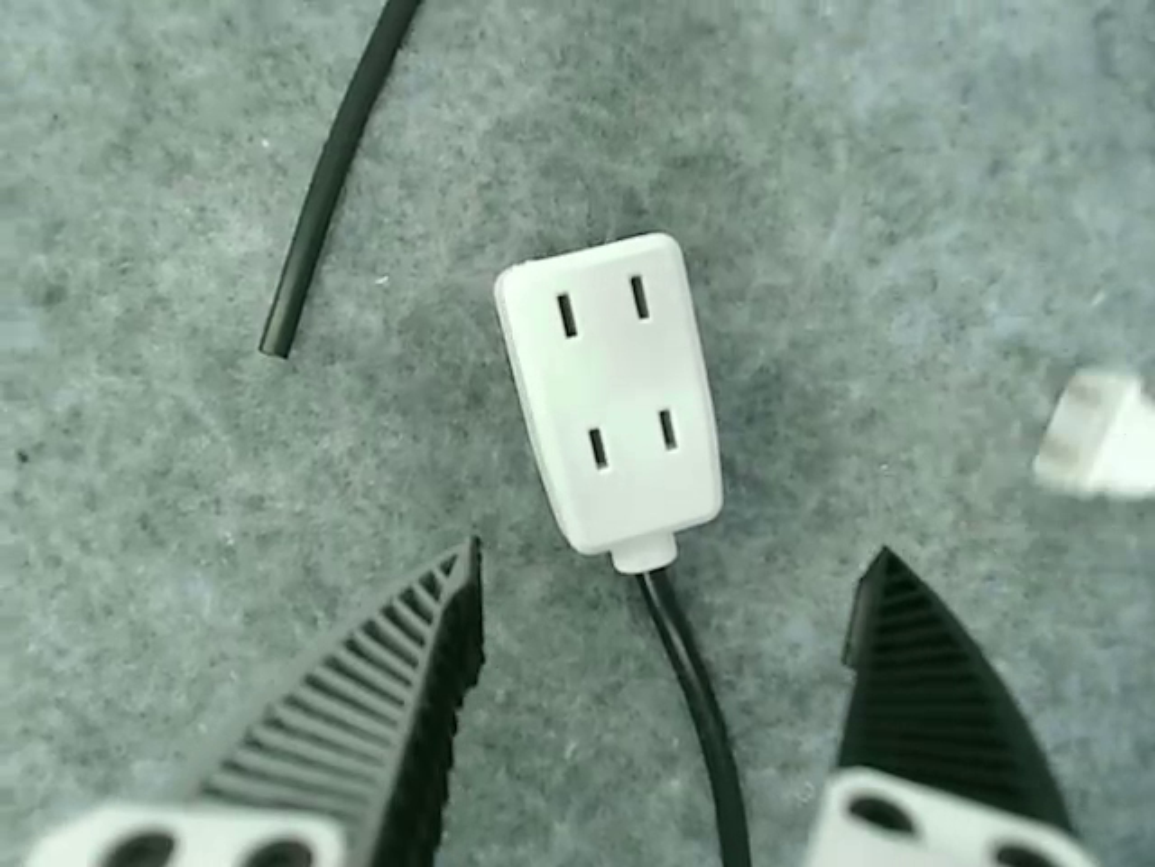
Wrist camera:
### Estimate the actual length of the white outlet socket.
About 56 mm.

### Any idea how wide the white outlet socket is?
About 31 mm.

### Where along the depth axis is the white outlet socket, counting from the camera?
About 130 mm.

